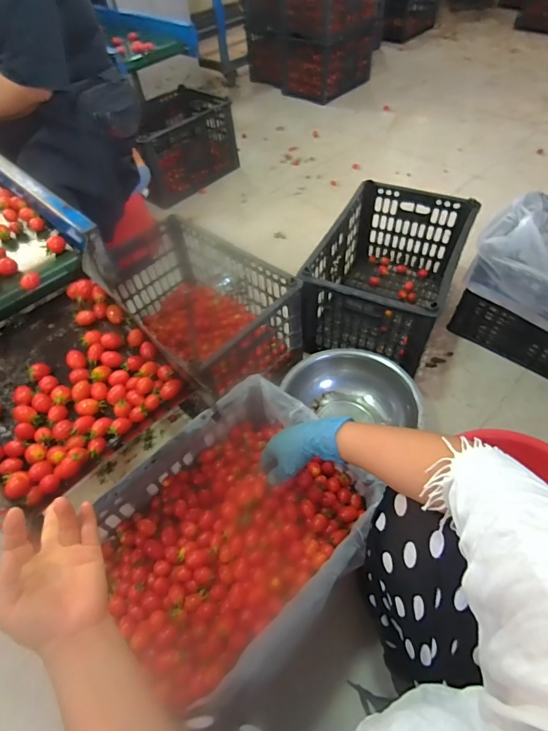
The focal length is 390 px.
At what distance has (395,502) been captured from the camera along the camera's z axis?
18.40 inches

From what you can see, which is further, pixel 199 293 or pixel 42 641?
pixel 199 293

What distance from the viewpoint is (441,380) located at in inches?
40.99

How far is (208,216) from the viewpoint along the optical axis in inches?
61.05

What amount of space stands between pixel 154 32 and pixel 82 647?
76.78 inches

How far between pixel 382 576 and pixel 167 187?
1.614 m

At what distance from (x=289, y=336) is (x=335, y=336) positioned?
0.418ft

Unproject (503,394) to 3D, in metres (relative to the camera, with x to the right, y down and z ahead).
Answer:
(0.607, 0.076, 1.025)

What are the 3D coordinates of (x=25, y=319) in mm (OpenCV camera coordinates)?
(-393, -73, 614)

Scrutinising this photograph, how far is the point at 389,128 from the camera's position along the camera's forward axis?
193.8cm

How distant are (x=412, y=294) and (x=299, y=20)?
5.453 ft

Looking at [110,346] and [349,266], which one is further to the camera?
[349,266]

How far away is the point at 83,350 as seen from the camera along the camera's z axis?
1.986 ft

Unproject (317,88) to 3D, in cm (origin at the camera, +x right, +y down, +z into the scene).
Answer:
(23.2, -149.1, 208.5)

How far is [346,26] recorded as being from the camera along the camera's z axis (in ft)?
6.261

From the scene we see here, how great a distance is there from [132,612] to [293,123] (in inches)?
91.25

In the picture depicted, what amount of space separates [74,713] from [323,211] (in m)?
1.626

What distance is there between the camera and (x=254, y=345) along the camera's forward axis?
2.825ft

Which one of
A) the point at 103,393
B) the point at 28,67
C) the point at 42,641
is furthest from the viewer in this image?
the point at 28,67

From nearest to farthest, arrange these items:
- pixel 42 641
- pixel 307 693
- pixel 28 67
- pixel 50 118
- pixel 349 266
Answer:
pixel 42 641 < pixel 307 693 < pixel 28 67 < pixel 50 118 < pixel 349 266

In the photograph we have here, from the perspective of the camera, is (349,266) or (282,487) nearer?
(282,487)

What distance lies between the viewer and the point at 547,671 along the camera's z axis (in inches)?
7.59

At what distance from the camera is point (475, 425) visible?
3.199 feet
